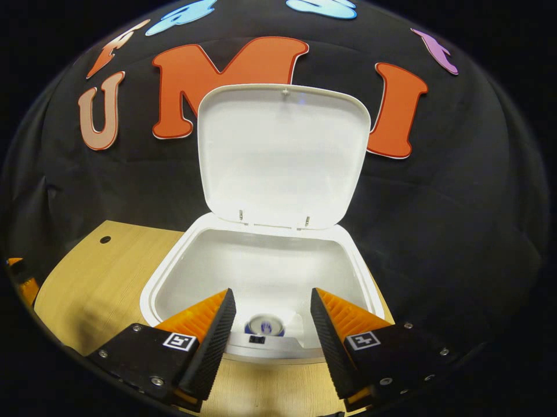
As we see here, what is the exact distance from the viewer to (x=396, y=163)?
1.291ft

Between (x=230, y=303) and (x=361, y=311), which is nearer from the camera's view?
(x=361, y=311)

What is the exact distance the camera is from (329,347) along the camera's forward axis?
2.87 inches

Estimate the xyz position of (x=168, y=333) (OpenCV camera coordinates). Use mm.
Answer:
(-55, 72, 61)

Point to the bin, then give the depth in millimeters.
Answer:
[170,278], 138 millimeters

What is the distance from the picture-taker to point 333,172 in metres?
0.197

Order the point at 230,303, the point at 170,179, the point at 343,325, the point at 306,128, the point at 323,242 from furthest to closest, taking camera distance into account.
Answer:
the point at 170,179 > the point at 323,242 > the point at 306,128 > the point at 230,303 > the point at 343,325

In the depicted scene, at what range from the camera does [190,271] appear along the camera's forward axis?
0.603ft

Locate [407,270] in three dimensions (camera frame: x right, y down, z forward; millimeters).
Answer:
(454, 240, 501)

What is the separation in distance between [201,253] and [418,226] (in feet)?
1.956

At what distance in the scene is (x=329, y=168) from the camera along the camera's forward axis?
19.5cm

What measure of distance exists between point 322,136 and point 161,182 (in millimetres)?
462

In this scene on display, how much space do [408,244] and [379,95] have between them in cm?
50.5

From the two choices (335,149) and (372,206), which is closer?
(335,149)

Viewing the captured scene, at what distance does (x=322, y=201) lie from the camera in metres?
0.219

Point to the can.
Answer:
(264, 326)

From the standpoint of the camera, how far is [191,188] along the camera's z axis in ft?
1.514

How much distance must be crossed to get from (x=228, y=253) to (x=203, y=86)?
1.221 ft

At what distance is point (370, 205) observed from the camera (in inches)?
18.96
